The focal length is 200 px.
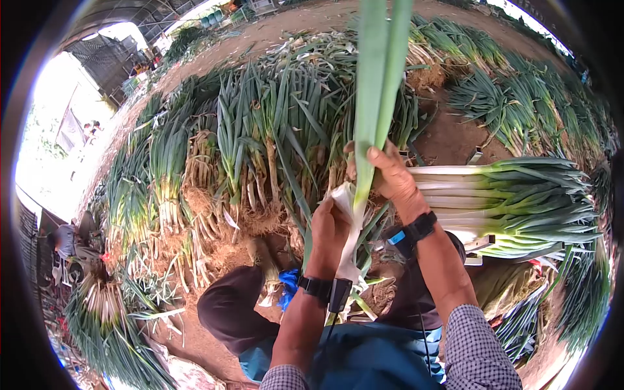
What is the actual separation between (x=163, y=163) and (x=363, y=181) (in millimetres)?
1107

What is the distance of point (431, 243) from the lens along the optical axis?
1.023ft

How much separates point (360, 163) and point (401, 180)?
0.259 feet

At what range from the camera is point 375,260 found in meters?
0.806

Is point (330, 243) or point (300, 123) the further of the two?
point (300, 123)

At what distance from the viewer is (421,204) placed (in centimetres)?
33.0

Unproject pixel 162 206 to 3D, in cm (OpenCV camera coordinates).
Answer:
(-88.7, 3.0, 85.8)

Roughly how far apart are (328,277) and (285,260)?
53.4 centimetres

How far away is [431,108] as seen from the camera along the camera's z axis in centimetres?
105.2

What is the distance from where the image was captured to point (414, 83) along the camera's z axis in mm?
1136

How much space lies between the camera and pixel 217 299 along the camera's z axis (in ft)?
1.338

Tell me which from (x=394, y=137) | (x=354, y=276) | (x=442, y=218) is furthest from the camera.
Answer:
(x=394, y=137)

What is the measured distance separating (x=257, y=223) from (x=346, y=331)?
554mm

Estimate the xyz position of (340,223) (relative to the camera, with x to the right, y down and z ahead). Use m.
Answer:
(0.040, 0.046, 0.419)

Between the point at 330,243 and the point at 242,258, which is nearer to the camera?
the point at 330,243

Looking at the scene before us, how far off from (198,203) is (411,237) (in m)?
0.903

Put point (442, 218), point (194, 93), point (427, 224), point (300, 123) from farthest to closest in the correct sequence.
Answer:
point (194, 93), point (300, 123), point (442, 218), point (427, 224)

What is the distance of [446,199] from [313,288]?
1.557 feet

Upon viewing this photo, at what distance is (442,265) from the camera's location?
0.292m

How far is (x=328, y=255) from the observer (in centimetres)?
38.8

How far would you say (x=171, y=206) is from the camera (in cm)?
88.8

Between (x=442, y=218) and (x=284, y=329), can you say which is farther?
(x=442, y=218)

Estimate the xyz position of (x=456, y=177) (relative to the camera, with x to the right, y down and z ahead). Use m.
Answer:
(0.451, -0.080, 0.558)
